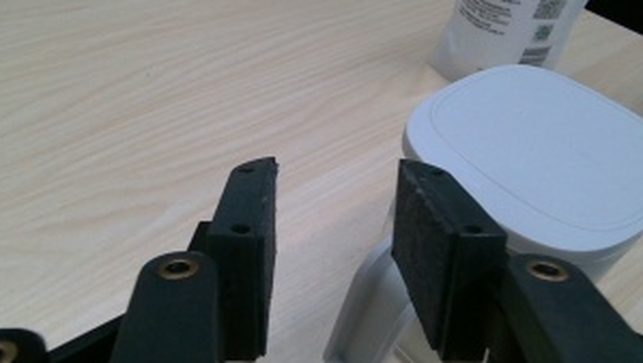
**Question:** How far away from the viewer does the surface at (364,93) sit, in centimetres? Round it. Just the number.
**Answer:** 36

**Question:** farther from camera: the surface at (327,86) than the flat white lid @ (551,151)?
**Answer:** Yes.

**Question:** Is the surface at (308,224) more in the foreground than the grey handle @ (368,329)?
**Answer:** No.

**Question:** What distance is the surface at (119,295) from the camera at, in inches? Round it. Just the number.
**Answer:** 9

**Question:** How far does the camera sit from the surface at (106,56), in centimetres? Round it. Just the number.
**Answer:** 35

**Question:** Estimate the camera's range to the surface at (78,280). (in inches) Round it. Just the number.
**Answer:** 9

